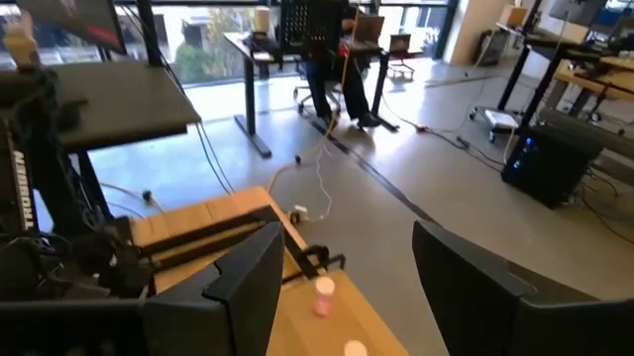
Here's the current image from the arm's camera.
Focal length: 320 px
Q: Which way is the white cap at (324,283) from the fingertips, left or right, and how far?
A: I'd say 1.0 centimeters left.
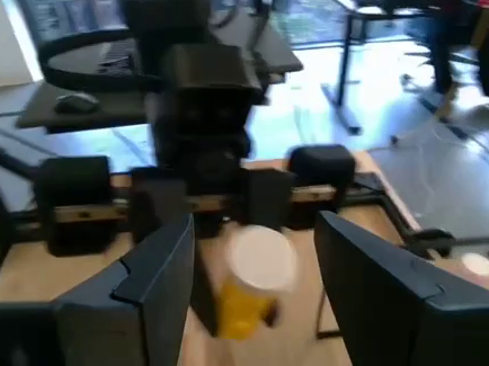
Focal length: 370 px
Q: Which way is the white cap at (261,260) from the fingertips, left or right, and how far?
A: I'd say 0.3 centimeters right.
